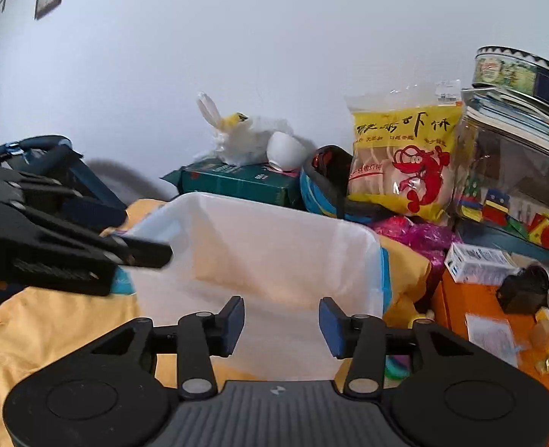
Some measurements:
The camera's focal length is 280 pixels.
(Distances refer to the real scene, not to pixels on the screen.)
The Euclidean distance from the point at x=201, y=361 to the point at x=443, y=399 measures 2.3 in.
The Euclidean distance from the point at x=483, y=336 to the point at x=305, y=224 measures 10.3 in.
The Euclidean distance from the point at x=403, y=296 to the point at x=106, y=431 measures 15.0 in.
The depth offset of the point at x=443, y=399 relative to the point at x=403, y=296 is -12.1 in.
